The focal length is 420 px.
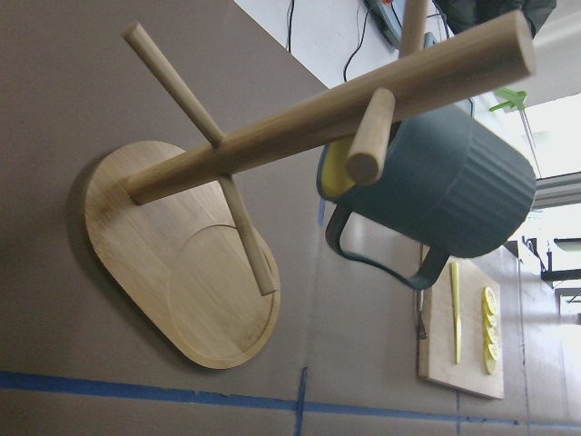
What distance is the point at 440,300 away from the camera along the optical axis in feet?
2.293

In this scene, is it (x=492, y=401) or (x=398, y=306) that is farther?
(x=492, y=401)

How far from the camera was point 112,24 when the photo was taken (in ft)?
1.157

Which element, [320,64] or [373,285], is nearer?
[373,285]

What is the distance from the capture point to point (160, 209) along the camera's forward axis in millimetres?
352

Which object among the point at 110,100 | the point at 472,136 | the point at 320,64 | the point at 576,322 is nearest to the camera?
the point at 472,136

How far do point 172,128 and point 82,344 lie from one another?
19.5cm

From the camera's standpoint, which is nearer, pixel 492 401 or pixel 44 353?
pixel 44 353

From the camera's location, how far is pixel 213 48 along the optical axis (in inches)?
17.00

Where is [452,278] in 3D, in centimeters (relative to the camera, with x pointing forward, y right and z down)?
(74.2, 28.5, 10.3)

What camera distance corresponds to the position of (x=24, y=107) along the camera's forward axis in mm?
295

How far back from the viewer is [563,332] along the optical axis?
1.322 m

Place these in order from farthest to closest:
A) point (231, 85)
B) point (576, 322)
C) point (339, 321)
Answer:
point (576, 322)
point (339, 321)
point (231, 85)

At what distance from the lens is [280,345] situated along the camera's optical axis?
0.440 meters

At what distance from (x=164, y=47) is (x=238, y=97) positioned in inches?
3.50

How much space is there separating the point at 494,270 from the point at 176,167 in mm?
862

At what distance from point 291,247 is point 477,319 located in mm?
503

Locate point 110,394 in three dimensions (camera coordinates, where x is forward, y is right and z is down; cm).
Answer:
(31.0, -13.3, 12.9)

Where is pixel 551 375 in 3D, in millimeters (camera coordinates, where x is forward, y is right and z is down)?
(1158, 720, 431)

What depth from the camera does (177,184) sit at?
0.292m

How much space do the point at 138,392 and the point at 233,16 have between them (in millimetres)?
384

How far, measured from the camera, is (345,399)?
50.3 centimetres

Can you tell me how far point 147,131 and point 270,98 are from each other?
0.551 ft
